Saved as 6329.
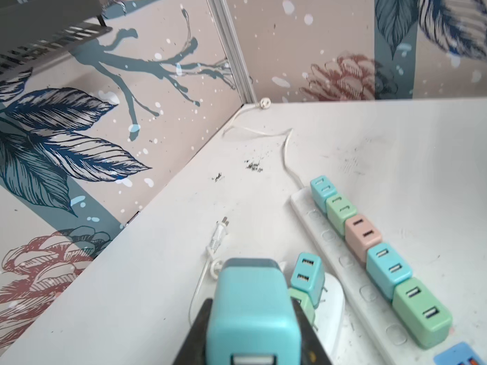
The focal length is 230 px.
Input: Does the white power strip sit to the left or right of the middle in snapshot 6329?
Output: Right
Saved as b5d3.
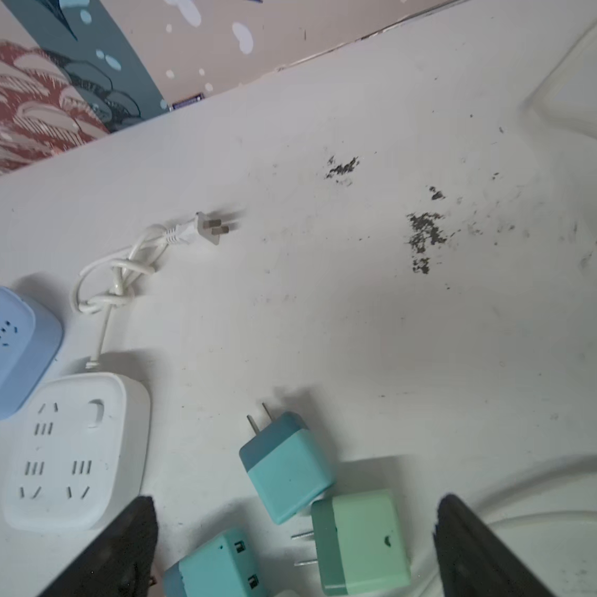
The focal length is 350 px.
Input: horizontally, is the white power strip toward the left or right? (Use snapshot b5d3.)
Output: Left
